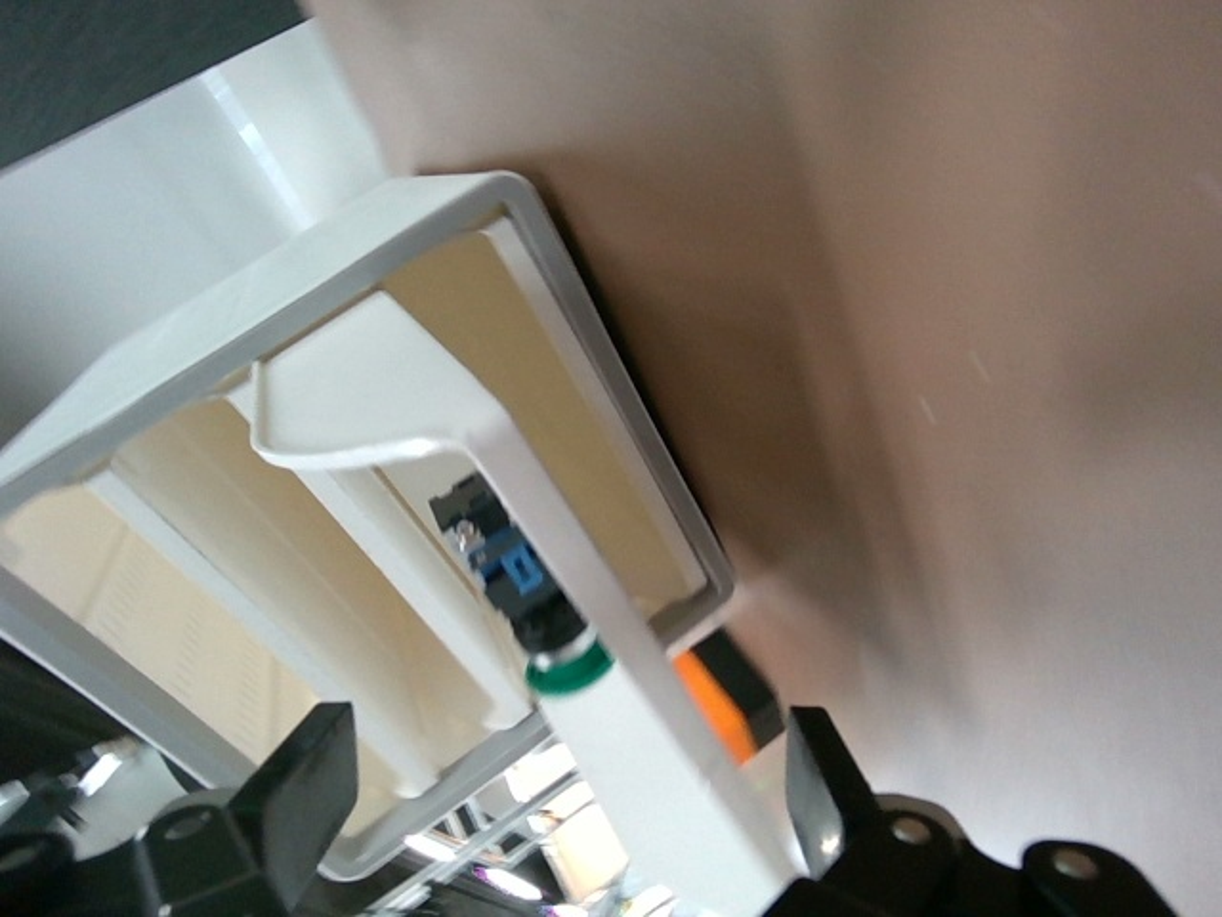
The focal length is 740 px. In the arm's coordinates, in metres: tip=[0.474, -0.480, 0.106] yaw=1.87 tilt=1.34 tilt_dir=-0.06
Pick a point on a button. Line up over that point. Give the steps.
Button: pixel (518, 583)
Going straight down, the gripper lands at: (949, 472)
Offset right in the picture: about -0.055 m
Offset up in the picture: about -0.074 m
Picture right, in the arm's axes = (cos(yaw), sin(yaw)) = (cos(1.87), sin(1.87)) = (-0.295, 0.956)
Picture up, in the arm's axes = (-sin(yaw), cos(yaw)) = (-0.956, -0.295)
Move = offset right * picture right + offset up * picture up = -0.055 * (-0.295, 0.956) + (-0.074) * (-0.956, -0.295) = (0.087, -0.031) m
Goal = tip + move = (0.474, -0.480) + (0.087, -0.031) = (0.561, -0.511) m
Length of the move = sqrt(0.087^2 + (-0.031)^2) = 0.092 m
Lined up to begin with (within 0.02 m)? 0.092 >= 0.02, so no
